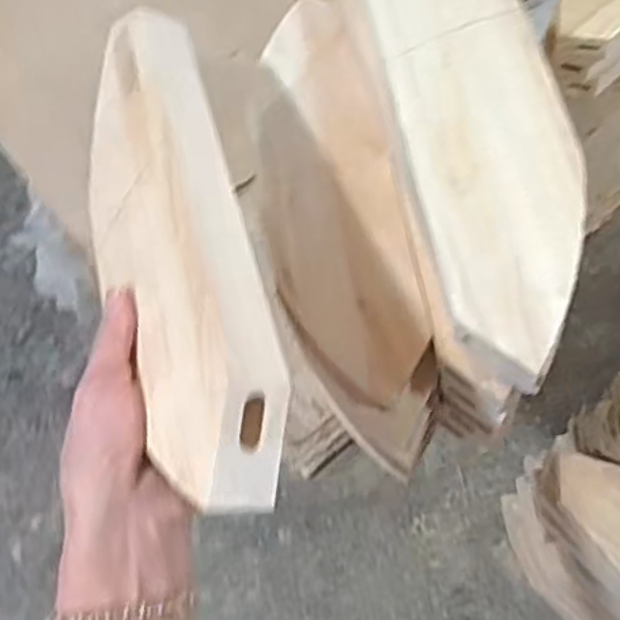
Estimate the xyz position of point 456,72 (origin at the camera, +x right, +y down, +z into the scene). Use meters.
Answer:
(0.086, -0.139, 0.431)

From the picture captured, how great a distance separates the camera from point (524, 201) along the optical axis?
398 millimetres

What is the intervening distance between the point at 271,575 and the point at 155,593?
0.95 m

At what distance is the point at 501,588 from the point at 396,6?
999 millimetres

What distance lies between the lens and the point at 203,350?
13.35 inches

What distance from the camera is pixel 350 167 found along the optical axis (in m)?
0.53

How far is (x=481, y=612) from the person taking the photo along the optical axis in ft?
3.91

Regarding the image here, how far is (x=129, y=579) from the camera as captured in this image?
348 millimetres

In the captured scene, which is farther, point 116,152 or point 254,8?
point 254,8

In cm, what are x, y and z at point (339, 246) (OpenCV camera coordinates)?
(2.1, -4.2, 49.8)

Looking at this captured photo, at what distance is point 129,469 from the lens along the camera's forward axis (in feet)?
1.18

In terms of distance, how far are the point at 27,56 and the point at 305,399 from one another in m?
0.49

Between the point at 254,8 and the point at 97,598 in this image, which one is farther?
the point at 254,8

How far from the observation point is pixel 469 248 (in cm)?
39.0

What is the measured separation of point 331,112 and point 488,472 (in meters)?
0.87

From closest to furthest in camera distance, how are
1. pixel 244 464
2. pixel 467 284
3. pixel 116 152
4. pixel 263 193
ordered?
pixel 244 464
pixel 467 284
pixel 116 152
pixel 263 193

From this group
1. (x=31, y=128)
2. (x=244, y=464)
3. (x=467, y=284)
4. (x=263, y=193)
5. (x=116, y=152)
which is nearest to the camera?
(x=244, y=464)

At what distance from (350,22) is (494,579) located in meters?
0.96

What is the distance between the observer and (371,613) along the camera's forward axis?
3.971 ft

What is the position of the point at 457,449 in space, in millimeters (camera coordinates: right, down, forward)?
(249, 229, 1267)

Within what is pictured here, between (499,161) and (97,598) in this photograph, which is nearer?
(97,598)

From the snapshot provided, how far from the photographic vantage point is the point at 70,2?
0.87 metres

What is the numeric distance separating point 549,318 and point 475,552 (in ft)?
3.10
